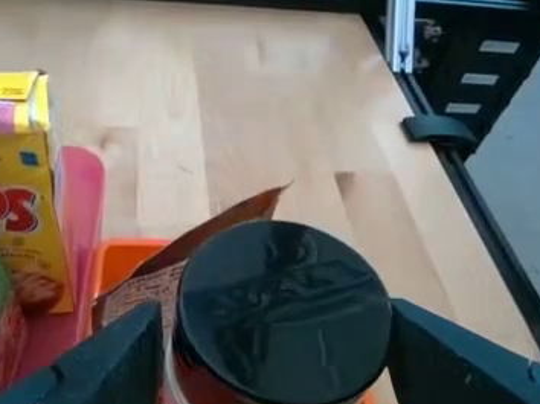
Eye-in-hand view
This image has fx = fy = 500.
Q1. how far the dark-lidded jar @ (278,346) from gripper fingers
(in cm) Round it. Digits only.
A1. 2

